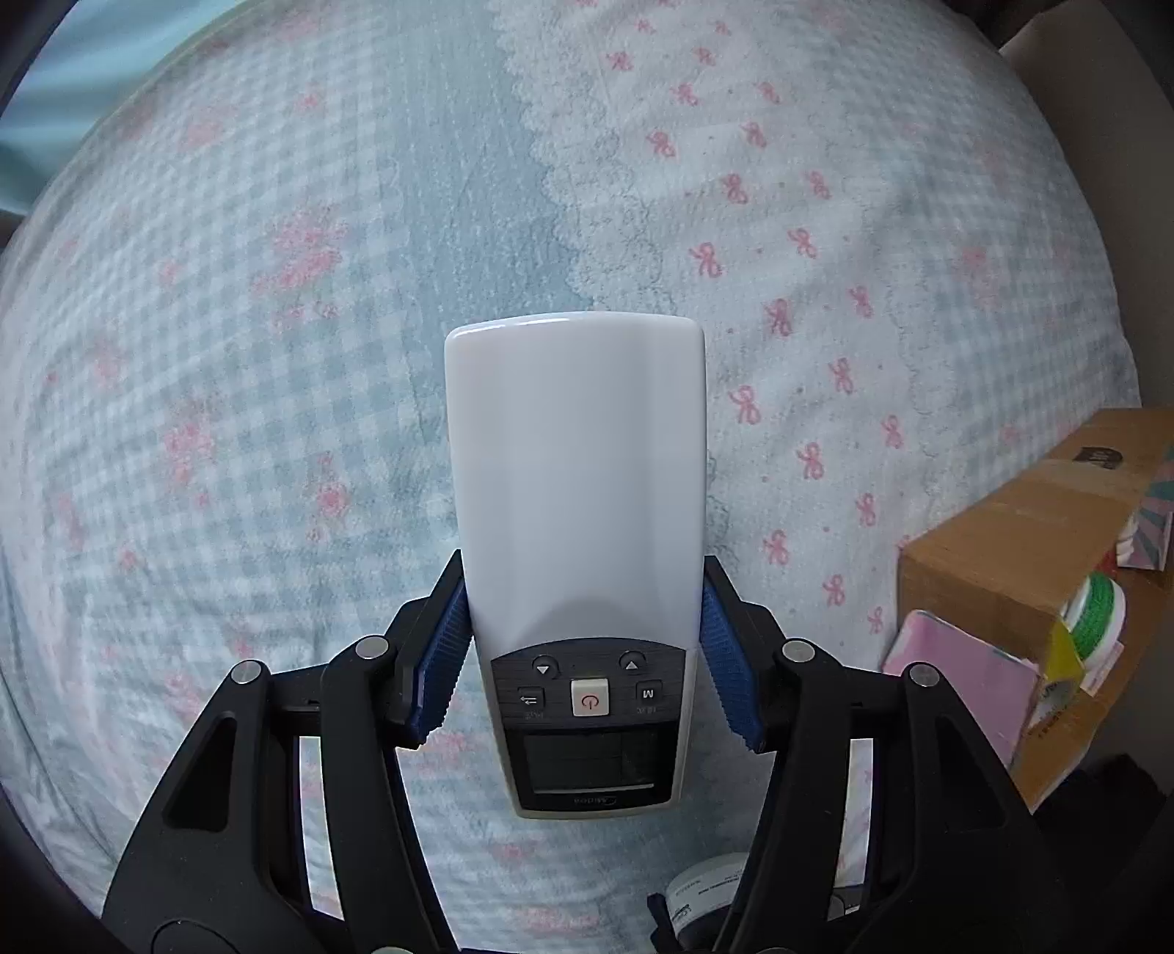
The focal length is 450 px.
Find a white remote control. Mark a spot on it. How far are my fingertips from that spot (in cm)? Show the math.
Where the fingertips would meet: pixel (585, 568), depth ≈ 13.1 cm
White remote control: pixel (577, 415), depth ≈ 9.3 cm
Ahead = object depth - fingertip depth = 9.3 - 13.1 = -3.8 cm
Right of the fingertips ≈ -0.2 cm
Down from the fingertips ≈ -4.2 cm
Straight-line distance = √(ahead² + right² + down²) = √((-3.8)² + (-0.2)² + (-4.2)²) = 5.7 cm
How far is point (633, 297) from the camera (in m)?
0.167
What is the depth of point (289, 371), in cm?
15.8
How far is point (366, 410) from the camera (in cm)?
16.2
